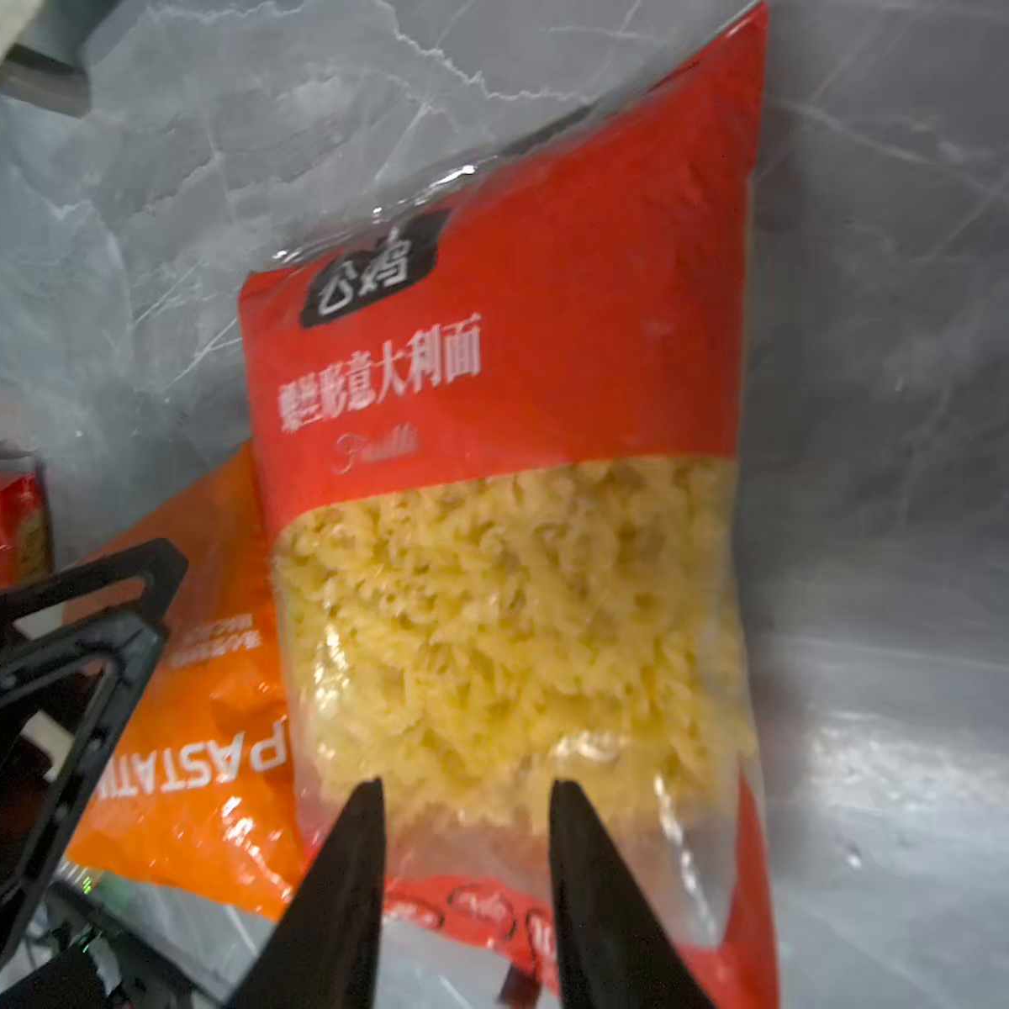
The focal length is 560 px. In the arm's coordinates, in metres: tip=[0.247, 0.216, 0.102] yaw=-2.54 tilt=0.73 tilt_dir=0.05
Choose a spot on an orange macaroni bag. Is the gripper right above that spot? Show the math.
Orange macaroni bag: pixel (192, 810)
Spot straight below the gripper: (455, 809)
Gap right in the image ≈ -0.163 m
Gap up in the image ≈ -0.087 m
Image right, in the arm's axes = (cos(yaw), sin(yaw)) = (cos(-2.54), sin(-2.54)) = (-0.824, -0.566)
Image up, in the arm's axes = (-sin(yaw), cos(yaw)) = (0.566, -0.824)
Move = gap right × image right + gap up × image up = -0.163 × (-0.824, -0.566) + (-0.087) × (0.566, -0.824) = (0.085, 0.164) m
Target = tip + move = (0.247, 0.216) + (0.085, 0.164) = (0.332, 0.380) m
Length of the move = √(0.085² + 0.164²) = 0.185 m
Lined up (within 0.02 m)? 0.185 ≥ 0.02, so no
